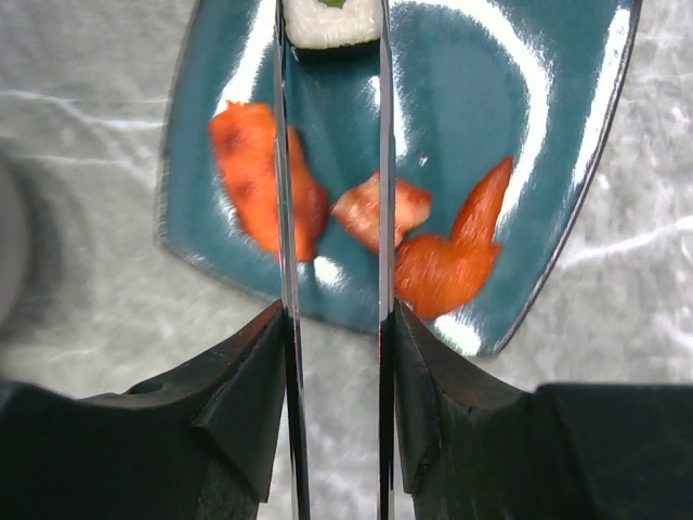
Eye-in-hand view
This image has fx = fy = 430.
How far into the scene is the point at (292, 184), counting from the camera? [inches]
7.2 in
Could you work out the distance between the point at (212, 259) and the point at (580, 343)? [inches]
7.3 in
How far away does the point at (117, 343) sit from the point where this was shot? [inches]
9.0 in
